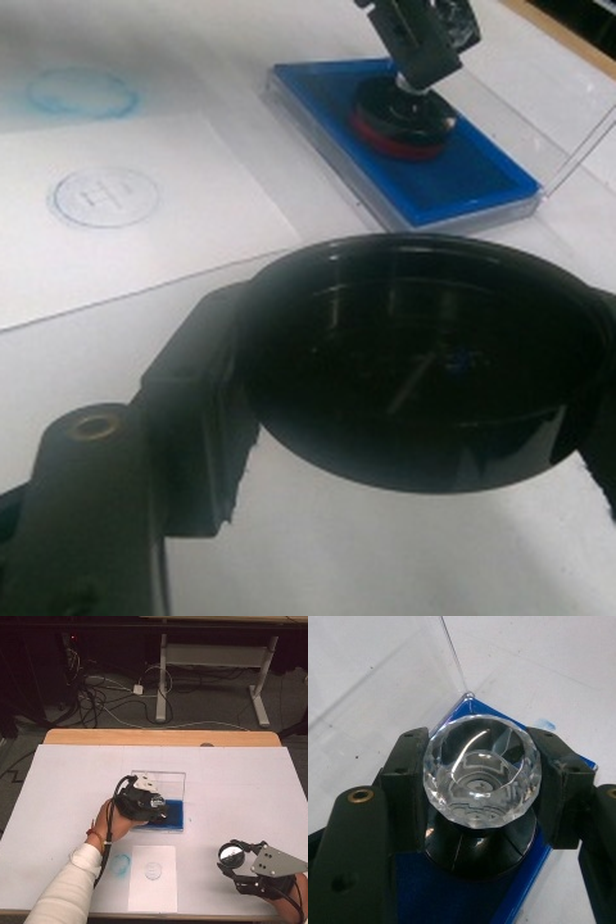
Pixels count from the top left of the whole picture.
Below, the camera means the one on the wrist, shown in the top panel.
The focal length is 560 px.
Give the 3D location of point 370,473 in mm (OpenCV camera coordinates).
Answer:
(9, 23, 76)

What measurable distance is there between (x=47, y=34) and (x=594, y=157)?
0.322m

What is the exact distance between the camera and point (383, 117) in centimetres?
26.0

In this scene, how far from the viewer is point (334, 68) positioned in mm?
313

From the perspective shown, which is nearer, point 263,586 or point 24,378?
point 263,586

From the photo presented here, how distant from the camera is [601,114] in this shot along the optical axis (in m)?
0.284

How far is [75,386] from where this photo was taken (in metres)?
0.176

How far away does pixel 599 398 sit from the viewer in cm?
7.9

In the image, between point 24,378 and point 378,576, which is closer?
point 378,576

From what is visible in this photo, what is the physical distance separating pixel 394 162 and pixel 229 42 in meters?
0.151

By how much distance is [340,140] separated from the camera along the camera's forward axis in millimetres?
266

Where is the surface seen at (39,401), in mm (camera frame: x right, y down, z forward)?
(-78, 27, 171)

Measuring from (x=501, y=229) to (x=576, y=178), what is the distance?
0.088m

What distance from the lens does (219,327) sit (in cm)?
8.7

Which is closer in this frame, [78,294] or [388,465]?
[388,465]

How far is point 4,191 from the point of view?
0.226 meters

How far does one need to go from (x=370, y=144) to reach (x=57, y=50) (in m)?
0.172
